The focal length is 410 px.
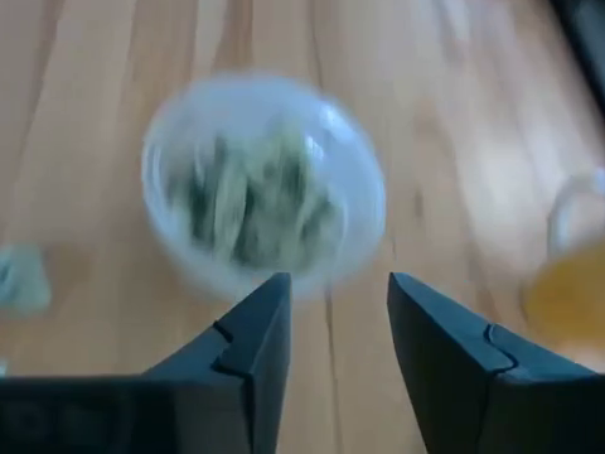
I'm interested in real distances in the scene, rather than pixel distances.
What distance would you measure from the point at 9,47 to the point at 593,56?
0.591m

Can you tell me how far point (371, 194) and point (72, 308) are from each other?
0.157 m

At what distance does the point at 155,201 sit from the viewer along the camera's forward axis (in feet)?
0.505

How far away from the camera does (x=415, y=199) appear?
313 mm

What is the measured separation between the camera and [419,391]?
88mm

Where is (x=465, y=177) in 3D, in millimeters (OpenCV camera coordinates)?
(137, -42, 342)

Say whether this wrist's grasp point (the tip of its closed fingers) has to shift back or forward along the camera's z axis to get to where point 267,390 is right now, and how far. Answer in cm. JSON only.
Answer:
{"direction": "back", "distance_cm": 3.6}

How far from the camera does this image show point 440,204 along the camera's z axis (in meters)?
0.320

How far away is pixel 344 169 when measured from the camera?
204 millimetres

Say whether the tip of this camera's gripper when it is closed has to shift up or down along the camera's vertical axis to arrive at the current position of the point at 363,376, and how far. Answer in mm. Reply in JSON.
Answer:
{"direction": "down", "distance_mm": 70}

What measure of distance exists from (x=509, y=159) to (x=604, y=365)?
0.605 feet

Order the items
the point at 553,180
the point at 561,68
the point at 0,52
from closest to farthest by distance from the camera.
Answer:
the point at 0,52, the point at 553,180, the point at 561,68

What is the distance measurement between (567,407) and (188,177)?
16.7 cm

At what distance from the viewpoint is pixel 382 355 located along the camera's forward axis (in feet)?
0.825

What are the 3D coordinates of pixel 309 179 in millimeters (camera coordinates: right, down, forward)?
(3, -23, 198)

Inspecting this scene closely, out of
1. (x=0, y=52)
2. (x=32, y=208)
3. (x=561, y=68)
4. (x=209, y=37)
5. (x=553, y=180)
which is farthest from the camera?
(x=561, y=68)

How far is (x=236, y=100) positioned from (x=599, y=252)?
22.9cm

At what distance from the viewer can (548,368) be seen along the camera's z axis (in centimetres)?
6.1

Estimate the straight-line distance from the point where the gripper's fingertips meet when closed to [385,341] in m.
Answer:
0.161

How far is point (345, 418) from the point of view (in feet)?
0.748

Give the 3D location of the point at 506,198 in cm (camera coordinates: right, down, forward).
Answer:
(17.5, -2.4, 34.9)

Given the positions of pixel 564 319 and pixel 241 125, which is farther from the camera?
pixel 564 319

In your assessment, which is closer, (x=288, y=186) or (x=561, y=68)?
(x=288, y=186)

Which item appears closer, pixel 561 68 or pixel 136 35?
pixel 136 35

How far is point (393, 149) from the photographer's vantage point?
0.327 m

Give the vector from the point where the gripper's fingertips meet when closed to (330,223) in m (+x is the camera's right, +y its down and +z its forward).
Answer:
(0.001, -0.020, 0.084)

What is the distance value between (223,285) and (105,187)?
126 mm
